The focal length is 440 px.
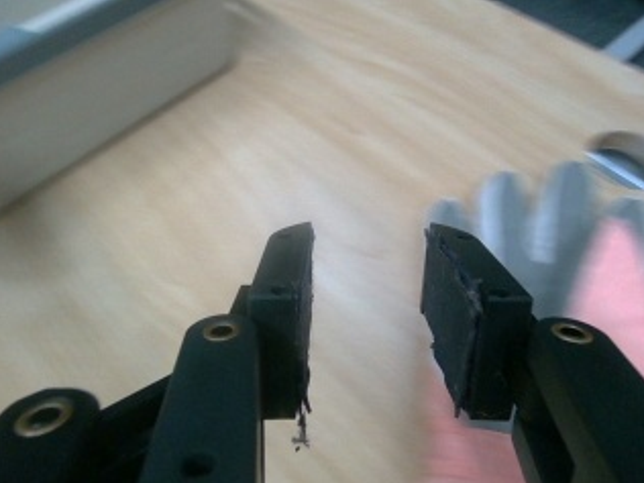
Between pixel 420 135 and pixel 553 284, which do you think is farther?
pixel 420 135

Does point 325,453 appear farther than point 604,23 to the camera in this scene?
No

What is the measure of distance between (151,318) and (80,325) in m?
0.04

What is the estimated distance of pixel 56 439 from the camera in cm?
5.2

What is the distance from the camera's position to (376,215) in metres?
0.27

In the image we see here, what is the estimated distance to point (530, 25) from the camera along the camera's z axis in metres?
0.35

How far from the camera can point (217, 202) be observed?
0.903ft

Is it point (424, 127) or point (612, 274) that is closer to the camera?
point (612, 274)

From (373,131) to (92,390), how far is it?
0.23 m

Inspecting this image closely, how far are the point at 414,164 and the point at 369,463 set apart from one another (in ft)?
0.58

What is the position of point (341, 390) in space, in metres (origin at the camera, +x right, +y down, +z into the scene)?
(0.010, 0.072, 0.215)

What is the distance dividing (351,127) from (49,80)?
180mm

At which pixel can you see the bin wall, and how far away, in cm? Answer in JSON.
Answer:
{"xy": [47, 111], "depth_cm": 25.3}

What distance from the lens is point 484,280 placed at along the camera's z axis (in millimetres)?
78

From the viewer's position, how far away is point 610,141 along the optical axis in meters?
0.29

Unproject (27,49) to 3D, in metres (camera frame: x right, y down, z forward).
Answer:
(-0.149, -0.097, 0.223)

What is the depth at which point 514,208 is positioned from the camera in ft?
0.77

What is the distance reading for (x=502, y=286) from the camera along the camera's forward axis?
7.6 centimetres
